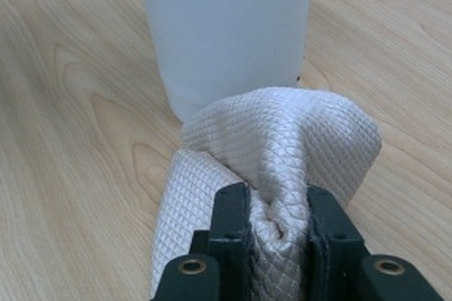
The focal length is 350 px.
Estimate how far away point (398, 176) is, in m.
0.18
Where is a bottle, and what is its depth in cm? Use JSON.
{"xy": [227, 48], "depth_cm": 15.6}
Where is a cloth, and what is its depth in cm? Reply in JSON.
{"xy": [279, 167], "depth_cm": 9.3}
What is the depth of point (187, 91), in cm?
18.2
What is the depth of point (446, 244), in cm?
16.1
